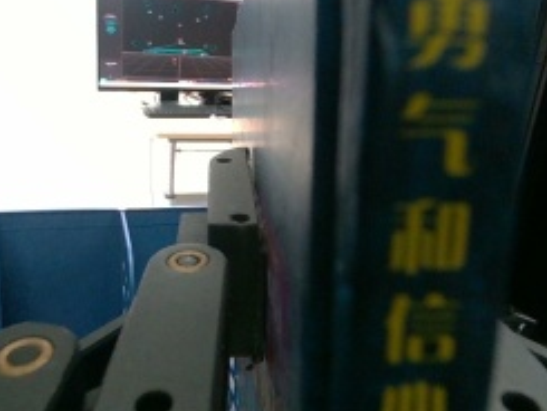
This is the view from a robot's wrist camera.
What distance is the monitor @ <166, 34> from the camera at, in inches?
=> about 66.1 inches
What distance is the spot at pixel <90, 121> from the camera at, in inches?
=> about 63.2 inches
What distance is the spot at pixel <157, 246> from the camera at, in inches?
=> about 13.7 inches
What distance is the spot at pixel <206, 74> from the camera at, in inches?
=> about 71.7 inches
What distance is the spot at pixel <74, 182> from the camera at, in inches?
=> about 64.3 inches
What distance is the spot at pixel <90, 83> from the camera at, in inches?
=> about 61.7 inches
